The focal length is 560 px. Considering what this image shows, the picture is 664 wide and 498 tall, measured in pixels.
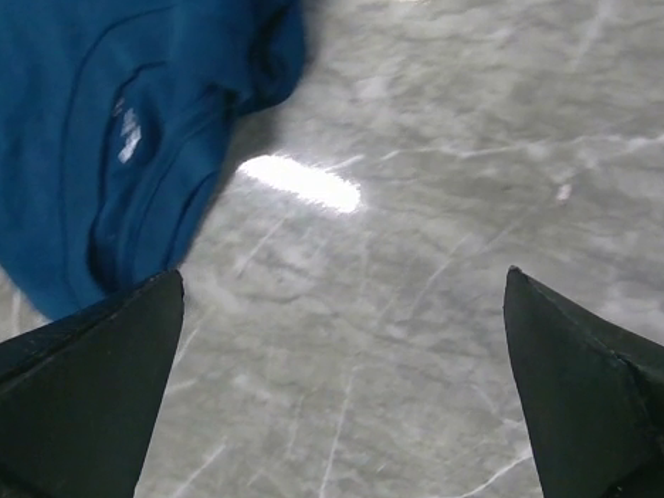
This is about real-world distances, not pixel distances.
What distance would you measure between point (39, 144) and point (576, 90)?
10.11 inches

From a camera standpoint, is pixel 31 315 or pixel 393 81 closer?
pixel 393 81

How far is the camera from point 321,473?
296 mm

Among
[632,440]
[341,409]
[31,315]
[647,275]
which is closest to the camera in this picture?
[632,440]

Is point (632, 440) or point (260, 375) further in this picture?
point (260, 375)

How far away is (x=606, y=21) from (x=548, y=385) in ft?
0.481

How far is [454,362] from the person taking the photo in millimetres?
252

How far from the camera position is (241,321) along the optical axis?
286mm

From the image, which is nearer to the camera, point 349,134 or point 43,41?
point 349,134

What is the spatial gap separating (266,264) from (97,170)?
98 millimetres

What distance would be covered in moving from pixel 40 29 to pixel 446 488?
0.955 feet

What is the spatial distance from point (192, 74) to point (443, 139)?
10.2 centimetres

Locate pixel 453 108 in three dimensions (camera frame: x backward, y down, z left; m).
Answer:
(-0.220, -0.057, -0.049)

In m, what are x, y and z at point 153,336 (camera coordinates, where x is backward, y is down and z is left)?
(-0.132, 0.020, 0.041)

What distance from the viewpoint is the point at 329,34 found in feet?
0.752

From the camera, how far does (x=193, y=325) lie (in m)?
0.298

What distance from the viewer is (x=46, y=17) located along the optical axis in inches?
10.11

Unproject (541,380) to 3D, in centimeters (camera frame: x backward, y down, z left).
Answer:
(-11.8, 2.8, -4.4)

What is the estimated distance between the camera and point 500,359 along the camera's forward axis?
244 mm

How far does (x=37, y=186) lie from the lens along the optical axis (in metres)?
0.300

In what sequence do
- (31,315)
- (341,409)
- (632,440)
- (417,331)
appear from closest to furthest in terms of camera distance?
1. (632,440)
2. (417,331)
3. (341,409)
4. (31,315)

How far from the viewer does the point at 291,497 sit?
1.011 ft

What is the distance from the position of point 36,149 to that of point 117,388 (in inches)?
8.72
